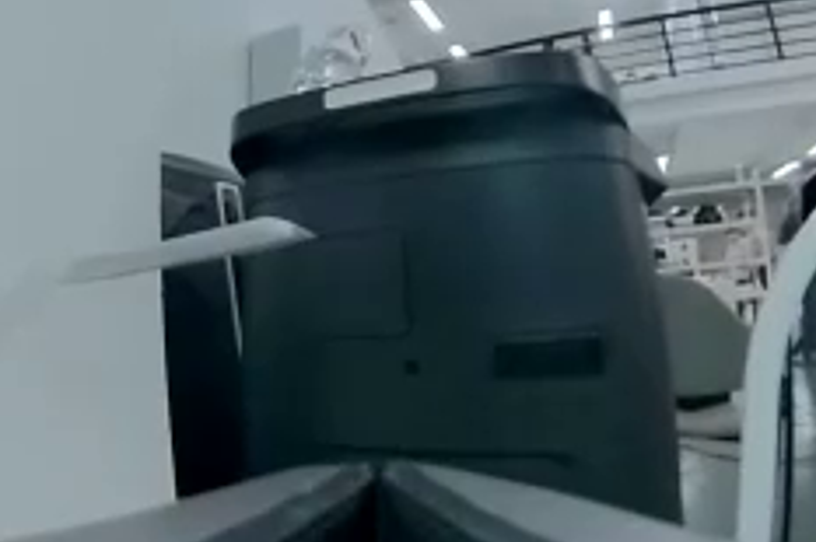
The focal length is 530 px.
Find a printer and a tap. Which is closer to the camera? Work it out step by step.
Printer: at (453, 277), depth ≈ 55.9 cm
Tap: at (793, 274), depth ≈ 18.6 cm
Comparison: 18.6 < 55.9
Answer: tap
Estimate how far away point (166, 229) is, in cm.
84.2
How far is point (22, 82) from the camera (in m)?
0.386
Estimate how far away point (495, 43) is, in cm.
636.5
